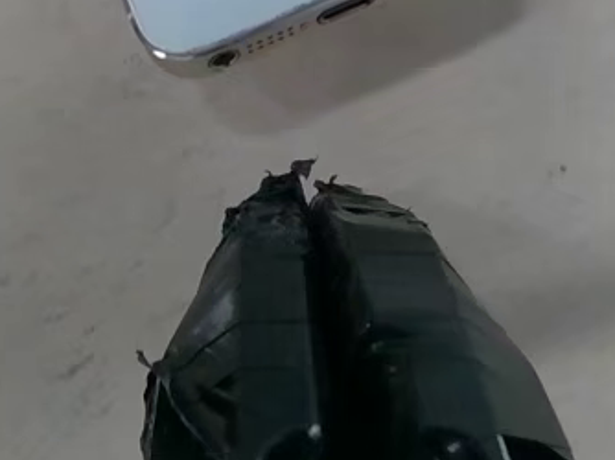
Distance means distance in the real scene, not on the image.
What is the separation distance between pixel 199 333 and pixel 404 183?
0.06 metres

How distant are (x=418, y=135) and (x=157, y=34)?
0.04 meters

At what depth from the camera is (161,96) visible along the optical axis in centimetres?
11.9

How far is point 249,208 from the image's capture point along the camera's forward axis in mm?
88

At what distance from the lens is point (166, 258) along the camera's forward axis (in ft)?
0.38

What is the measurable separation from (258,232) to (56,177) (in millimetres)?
53

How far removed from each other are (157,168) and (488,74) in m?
0.06

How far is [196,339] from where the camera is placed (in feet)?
0.22

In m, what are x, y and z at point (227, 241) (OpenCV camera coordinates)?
(-0.009, 0.001, 0.083)

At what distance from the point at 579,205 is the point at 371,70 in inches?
1.50

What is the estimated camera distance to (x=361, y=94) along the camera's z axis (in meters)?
0.12

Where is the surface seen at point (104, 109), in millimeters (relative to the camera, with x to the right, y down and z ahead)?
(-34, -20, 119)

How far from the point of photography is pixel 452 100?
118 mm

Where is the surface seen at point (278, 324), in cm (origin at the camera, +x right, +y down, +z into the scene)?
(-0.3, 0.8, 6.6)

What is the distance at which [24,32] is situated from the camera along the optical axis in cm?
12.0

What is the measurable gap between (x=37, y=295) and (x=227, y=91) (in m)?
0.05

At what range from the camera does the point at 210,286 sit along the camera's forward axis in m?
0.08

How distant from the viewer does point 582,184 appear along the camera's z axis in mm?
116
